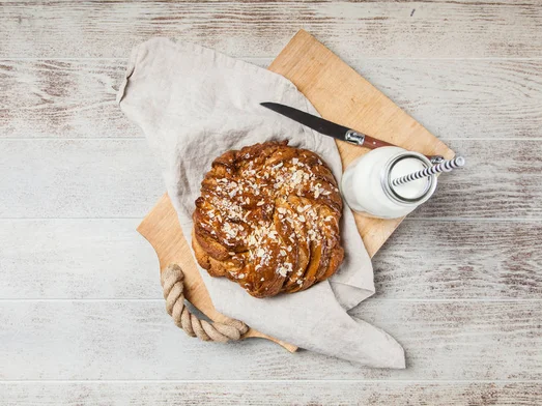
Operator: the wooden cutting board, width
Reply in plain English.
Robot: I'd estimate 26.2 cm.
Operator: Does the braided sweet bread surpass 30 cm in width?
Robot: nope
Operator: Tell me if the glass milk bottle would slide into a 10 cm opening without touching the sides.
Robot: yep
